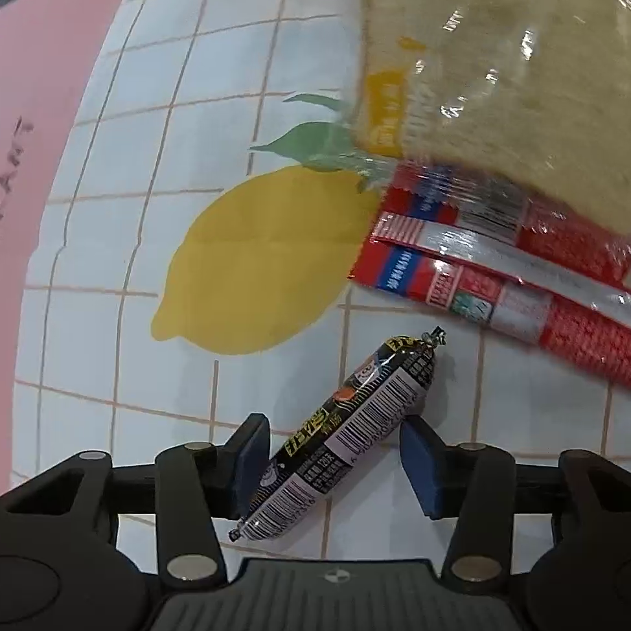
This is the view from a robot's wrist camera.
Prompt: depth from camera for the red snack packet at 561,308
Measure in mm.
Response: 152 millimetres

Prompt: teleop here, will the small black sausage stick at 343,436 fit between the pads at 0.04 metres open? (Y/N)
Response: Y

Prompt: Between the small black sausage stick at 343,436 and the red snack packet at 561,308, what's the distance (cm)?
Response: 8.5 centimetres

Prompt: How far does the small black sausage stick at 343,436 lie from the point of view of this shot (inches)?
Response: 6.0 inches

